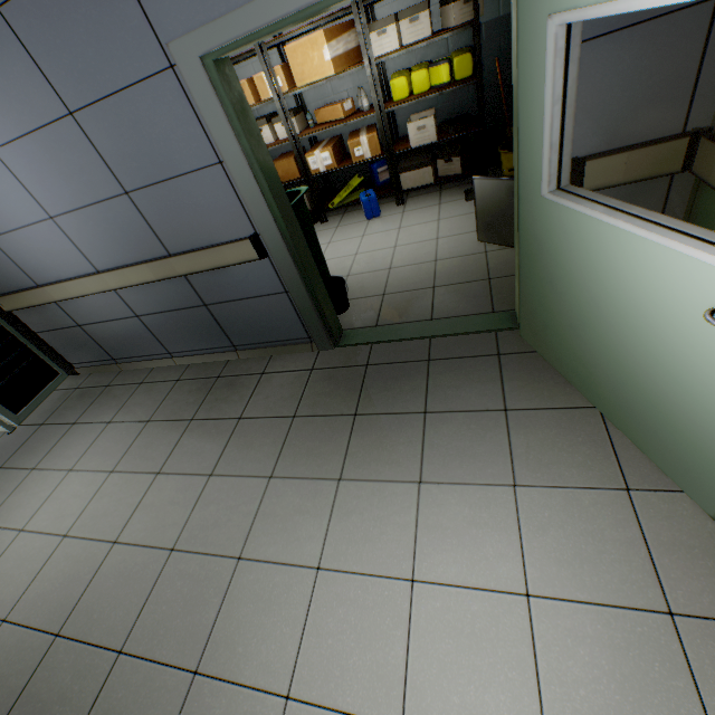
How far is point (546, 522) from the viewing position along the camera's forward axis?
1720mm

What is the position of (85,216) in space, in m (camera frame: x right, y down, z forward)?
(-2.07, -1.07, 2.72)

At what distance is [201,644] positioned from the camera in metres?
1.78

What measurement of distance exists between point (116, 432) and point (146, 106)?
8.63 ft

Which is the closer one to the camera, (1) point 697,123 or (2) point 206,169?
(1) point 697,123

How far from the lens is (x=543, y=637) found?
1.43 meters

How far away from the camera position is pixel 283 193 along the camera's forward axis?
8.09 ft

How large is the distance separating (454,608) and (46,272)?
4.08 meters

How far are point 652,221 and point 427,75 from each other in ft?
13.5

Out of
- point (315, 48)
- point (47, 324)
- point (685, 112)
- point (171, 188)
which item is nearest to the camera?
point (685, 112)

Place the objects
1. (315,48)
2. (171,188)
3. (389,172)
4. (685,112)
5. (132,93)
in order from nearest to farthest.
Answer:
(685,112) < (132,93) < (171,188) < (315,48) < (389,172)

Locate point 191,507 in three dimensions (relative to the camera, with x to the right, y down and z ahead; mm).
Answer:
(-1116, 1011, 2404)

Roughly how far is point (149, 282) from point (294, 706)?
2966mm

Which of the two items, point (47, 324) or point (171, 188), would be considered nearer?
point (171, 188)

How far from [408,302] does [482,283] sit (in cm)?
68

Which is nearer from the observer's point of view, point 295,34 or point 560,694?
point 560,694

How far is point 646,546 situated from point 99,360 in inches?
194

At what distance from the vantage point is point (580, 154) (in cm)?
187

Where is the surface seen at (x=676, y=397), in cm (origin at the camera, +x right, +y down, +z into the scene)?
(130, 16, 145)

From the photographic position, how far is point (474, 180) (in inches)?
127

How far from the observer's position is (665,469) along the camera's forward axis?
66.1 inches

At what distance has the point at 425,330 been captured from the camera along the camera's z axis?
297cm

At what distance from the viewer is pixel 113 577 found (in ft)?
7.22
